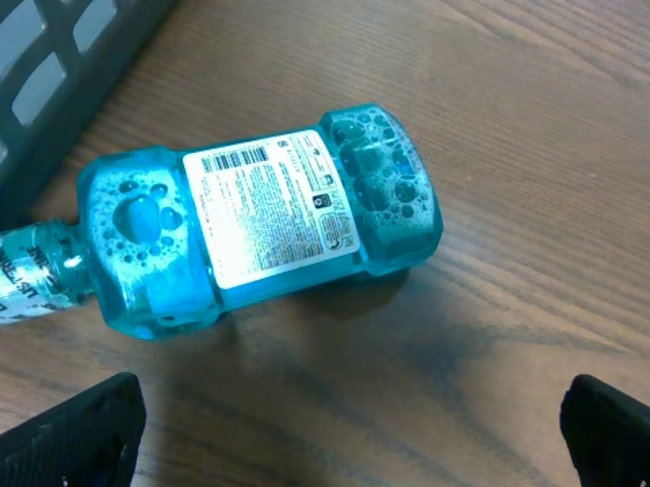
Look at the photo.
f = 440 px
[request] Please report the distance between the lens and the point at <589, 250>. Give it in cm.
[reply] 22.2
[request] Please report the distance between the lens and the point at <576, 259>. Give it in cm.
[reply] 21.9
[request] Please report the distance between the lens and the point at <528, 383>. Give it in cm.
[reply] 19.1
